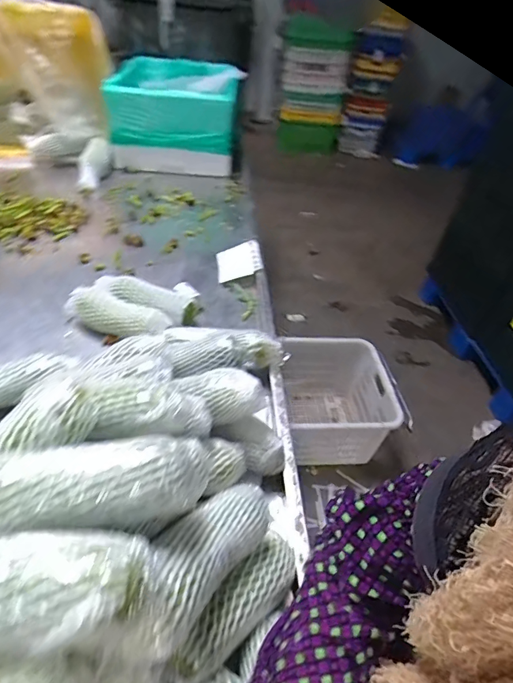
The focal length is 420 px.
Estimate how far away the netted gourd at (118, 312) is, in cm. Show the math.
Endpoints: (68, 298), (161, 332)
Physical span ≈ 20.1 cm
Span in pixels = √((161 - 68)² + (332 - 298)²) = 99 px
Depth = focal length · physical span / span in pixels = 420 · 20.1 / 99 = 85.3 cm
